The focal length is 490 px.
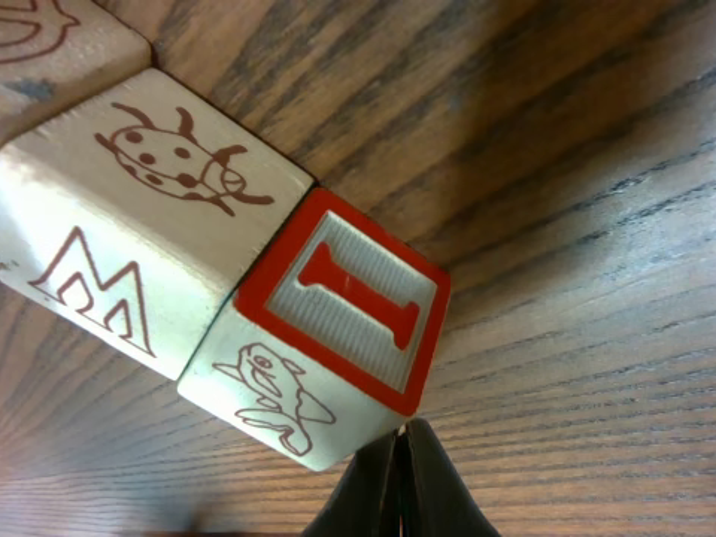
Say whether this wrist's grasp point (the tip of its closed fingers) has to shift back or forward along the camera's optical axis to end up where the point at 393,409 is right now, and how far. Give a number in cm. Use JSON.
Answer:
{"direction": "back", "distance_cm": 2.3}

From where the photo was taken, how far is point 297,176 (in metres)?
0.081

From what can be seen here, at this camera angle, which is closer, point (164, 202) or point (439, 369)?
point (164, 202)

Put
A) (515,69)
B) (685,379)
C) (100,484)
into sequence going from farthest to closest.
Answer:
1. (100,484)
2. (685,379)
3. (515,69)

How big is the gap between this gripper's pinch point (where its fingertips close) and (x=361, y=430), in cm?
2.1

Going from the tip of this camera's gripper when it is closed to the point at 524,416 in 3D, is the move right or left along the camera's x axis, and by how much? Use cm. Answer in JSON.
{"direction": "right", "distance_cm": 3.0}

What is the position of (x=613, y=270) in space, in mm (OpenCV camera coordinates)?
(41, 0, 75)

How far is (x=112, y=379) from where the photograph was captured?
16.2 centimetres

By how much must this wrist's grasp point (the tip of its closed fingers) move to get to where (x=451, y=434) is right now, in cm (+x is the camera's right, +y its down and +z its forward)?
(1.6, 0.7, 2.6)

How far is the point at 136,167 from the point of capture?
69mm

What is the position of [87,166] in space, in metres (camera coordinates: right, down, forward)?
(-0.035, -0.013, 0.066)

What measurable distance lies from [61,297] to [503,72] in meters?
0.072

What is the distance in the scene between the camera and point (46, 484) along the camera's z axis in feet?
0.910

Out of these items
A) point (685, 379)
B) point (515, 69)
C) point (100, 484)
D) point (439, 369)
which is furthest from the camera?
point (100, 484)

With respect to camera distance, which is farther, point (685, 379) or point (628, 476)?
point (628, 476)

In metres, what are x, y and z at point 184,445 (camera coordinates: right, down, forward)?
(-0.062, 0.064, 0.179)

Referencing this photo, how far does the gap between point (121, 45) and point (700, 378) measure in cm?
11.1

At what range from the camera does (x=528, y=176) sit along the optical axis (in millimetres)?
70

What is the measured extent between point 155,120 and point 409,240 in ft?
0.145

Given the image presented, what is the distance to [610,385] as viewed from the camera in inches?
3.58

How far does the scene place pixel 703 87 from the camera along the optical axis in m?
0.055

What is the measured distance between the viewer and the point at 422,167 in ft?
0.245

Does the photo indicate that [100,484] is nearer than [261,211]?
No

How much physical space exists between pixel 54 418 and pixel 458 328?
185 mm

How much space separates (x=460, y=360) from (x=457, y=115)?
5.3cm

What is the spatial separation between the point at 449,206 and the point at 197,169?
39 millimetres

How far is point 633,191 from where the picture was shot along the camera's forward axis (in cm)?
6.6
